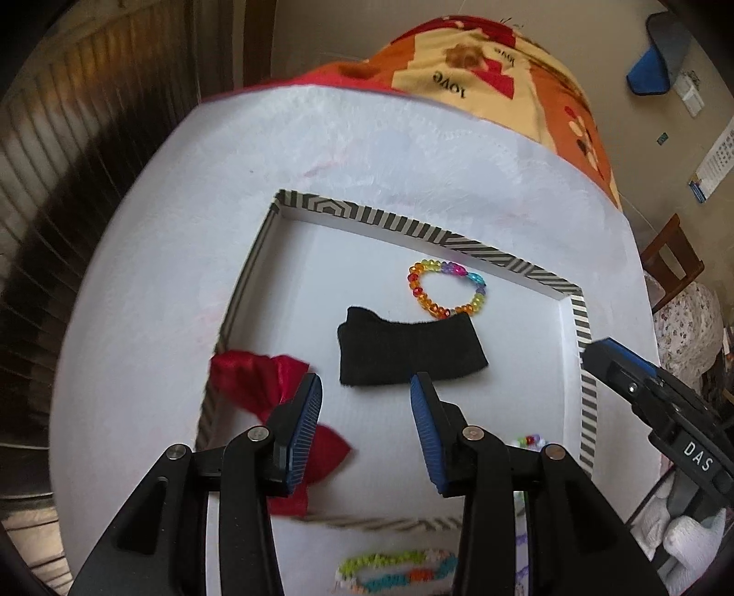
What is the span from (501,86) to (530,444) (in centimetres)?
47.1

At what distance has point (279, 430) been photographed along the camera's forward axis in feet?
0.259

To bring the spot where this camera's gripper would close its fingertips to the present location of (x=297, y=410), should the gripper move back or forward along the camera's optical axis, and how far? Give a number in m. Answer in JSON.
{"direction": "back", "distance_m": 0.041}

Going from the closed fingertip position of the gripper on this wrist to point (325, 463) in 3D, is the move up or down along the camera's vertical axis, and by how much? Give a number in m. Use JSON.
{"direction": "down", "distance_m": 0.066}

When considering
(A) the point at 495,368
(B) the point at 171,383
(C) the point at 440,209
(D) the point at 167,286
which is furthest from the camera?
(C) the point at 440,209

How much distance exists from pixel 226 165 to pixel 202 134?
7.1cm

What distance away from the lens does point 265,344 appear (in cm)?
19.2

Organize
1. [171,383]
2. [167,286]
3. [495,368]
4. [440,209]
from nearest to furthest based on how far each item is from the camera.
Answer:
[171,383], [167,286], [495,368], [440,209]

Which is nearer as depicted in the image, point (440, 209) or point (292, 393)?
point (292, 393)

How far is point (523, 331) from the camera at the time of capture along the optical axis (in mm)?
251

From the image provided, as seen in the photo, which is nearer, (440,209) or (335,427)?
(335,427)

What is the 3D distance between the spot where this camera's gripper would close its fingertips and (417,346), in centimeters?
6.7

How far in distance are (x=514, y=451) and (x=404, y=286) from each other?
178mm

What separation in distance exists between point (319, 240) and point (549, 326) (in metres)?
0.255

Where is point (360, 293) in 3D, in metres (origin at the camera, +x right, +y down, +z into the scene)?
(-0.005, -0.011, 0.224)

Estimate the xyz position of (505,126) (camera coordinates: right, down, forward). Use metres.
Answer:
(0.186, -0.243, 0.288)

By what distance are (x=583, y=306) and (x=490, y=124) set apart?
0.253m

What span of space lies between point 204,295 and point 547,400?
1.069ft

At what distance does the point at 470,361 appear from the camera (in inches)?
7.66

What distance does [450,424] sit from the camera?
83mm

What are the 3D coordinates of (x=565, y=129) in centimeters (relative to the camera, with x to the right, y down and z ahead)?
(34.9, -31.4, 32.8)

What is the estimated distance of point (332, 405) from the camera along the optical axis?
0.187m

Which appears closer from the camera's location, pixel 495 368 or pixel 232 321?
pixel 232 321

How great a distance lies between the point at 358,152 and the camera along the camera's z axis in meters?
0.264

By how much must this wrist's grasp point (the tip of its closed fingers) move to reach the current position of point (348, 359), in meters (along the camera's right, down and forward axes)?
(-0.012, -0.001, 0.050)

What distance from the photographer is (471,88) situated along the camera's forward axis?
0.948ft

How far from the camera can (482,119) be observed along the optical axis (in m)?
0.285
